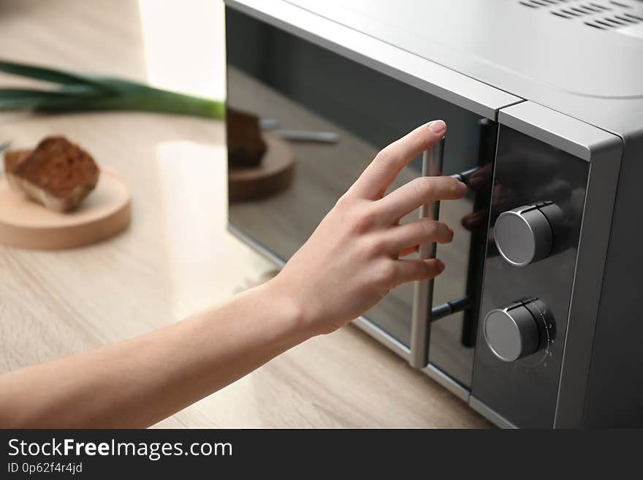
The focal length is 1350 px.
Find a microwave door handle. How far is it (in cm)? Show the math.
Location: (426, 285)
Edge pixels: (417, 366), (435, 145)
Size in pixels = √((435 − 417)² + (366 − 145)²) = 222 px
Actual size ≈ 17.4 cm
Depth = focal length × actual size ÷ size in pixels = 1350 × 17.4 ÷ 222 = 105.8 cm
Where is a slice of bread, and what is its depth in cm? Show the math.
Location: (52, 173)
Edge pixels: (4, 164), (97, 180)
Size in pixels = √((97 − 4)² + (180 − 164)²) = 94 px
Actual size ≈ 9.6 cm
Depth = focal length × actual size ÷ size in pixels = 1350 × 9.6 ÷ 94 = 137.9 cm
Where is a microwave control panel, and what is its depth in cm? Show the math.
Location: (528, 277)
Edge pixels: (515, 424), (539, 141)
Size in pixels = √((539 − 515)² + (424 − 141)²) = 284 px
Actual size ≈ 20.9 cm
Depth = focal length × actual size ÷ size in pixels = 1350 × 20.9 ÷ 284 = 99.3 cm
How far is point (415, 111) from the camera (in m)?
1.060
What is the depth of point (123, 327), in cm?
125.1
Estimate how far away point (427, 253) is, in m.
1.038
